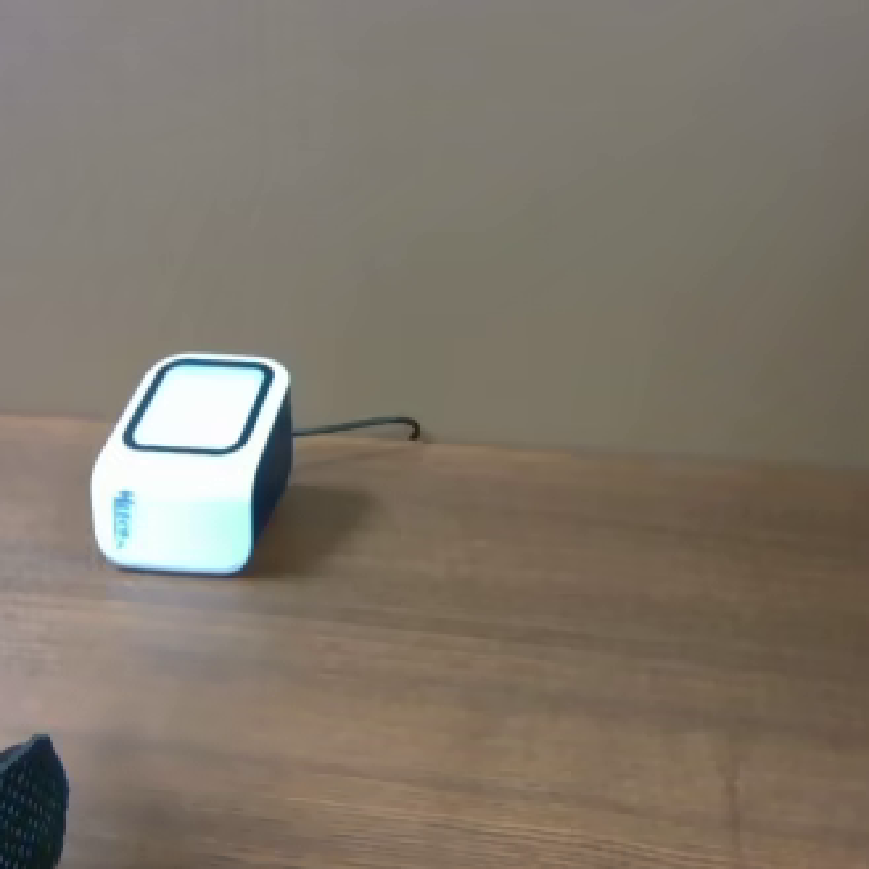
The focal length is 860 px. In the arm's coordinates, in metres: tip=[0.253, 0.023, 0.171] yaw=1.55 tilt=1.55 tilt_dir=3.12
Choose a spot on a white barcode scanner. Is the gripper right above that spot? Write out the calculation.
White barcode scanner: at (196, 458)
Where the gripper would land: below the image
Gap right in the image ≈ -0.148 m
Gap up in the image ≈ 0.341 m
Image right, in the arm's axes = (cos(yaw), sin(yaw)) = (cos(1.55), sin(1.55)) = (0.021, 1.000)
Image up, in the arm's axes = (-sin(yaw), cos(yaw)) = (-1.000, 0.021)
Move = gap right · image right + gap up · image up = -0.148 · (0.021, 1.000) + 0.341 · (-1.000, 0.021) = (-0.344, -0.141) m
New position = tip + move = (0.253, 0.023) + (-0.344, -0.141) = (-0.091, -0.118) m
Distance to move = √((-0.344)² + (-0.141)²) = 0.372 m
Lined up (within 0.02 m)? 0.372 ≥ 0.02, so no
